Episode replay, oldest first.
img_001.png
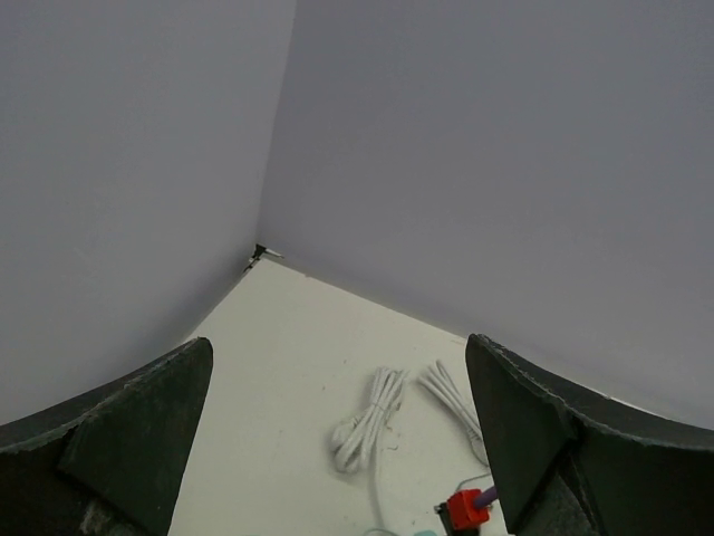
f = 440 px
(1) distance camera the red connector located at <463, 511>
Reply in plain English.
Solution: By my estimate, the red connector located at <463, 511> is 26.0 centimeters from the camera.
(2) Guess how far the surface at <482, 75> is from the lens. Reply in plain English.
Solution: In this image, the depth of the surface at <482, 75> is roughly 58.0 centimeters.
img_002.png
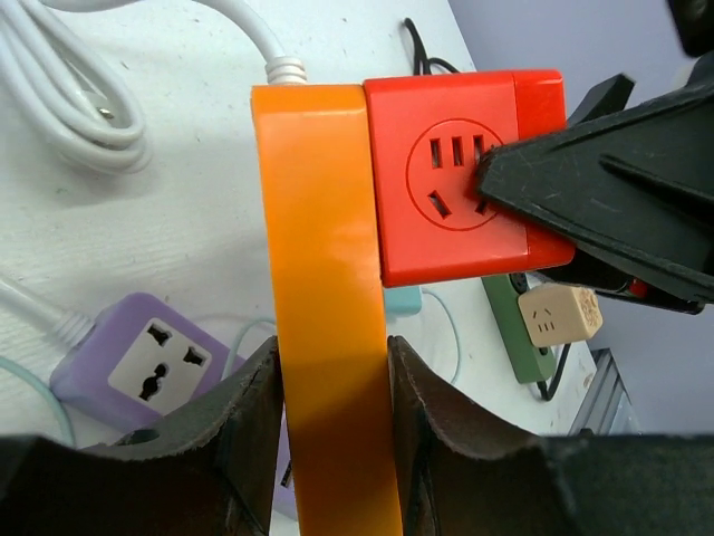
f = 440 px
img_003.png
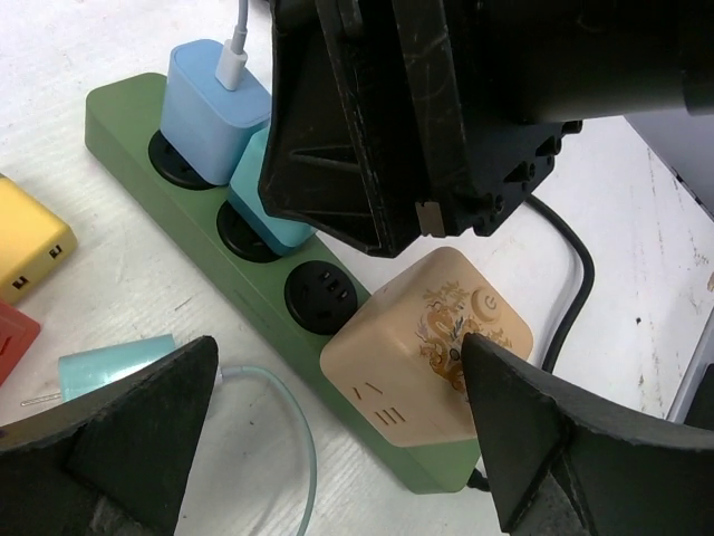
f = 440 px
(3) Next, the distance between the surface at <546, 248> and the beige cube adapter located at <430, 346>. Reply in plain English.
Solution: The Euclidean distance from the surface at <546, 248> to the beige cube adapter located at <430, 346> measures 20.9 centimeters.
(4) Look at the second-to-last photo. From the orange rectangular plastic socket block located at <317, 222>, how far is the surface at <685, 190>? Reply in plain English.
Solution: The orange rectangular plastic socket block located at <317, 222> and the surface at <685, 190> sit about 10.0 centimeters from each other.
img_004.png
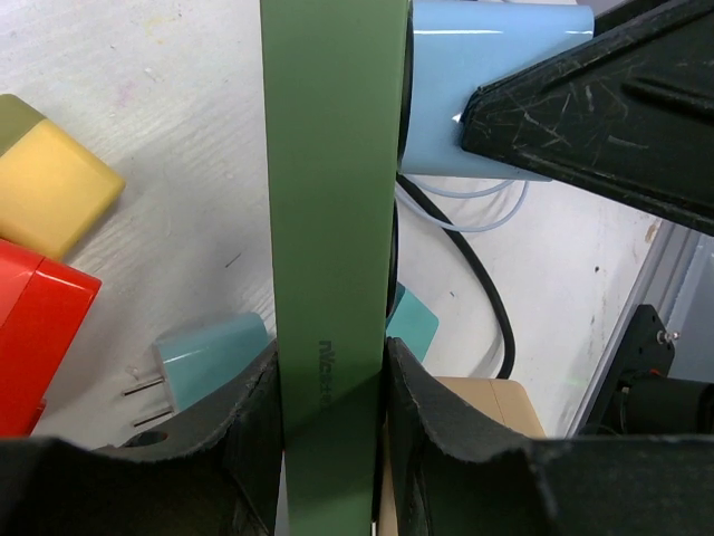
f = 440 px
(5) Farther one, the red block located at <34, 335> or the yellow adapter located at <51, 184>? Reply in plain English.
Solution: Given the red block located at <34, 335> and the yellow adapter located at <51, 184>, the farther one from the lens is the yellow adapter.
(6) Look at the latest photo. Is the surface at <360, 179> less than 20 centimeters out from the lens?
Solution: yes
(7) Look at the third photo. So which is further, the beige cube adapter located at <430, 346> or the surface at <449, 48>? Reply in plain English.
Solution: Of the beige cube adapter located at <430, 346> and the surface at <449, 48>, the one with the larger depth is the beige cube adapter located at <430, 346>.
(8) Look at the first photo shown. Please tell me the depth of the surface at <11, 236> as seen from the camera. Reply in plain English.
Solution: The camera is separated from the surface at <11, 236> by 31.9 centimeters.
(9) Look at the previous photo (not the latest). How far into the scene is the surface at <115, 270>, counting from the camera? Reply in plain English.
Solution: The distance from the camera to the surface at <115, 270> is 20.5 centimeters.
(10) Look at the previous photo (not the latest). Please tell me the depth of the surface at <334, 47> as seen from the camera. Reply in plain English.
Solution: The estimated depth of the surface at <334, 47> from the camera is 8.9 centimeters.
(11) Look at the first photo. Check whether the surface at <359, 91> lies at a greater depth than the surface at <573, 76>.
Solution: yes
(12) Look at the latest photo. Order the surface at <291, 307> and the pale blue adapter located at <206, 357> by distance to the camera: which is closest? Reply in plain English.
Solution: Out of the surface at <291, 307> and the pale blue adapter located at <206, 357>, closest to the camera is the surface at <291, 307>.
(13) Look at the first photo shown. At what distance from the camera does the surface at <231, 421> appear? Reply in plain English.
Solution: The depth of the surface at <231, 421> is 52.0 centimeters.
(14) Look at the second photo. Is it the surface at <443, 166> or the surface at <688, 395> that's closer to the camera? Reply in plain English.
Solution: Out of the surface at <443, 166> and the surface at <688, 395>, closest to the camera is the surface at <443, 166>.
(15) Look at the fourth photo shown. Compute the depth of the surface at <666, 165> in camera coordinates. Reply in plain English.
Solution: The camera is separated from the surface at <666, 165> by 10.3 centimeters.
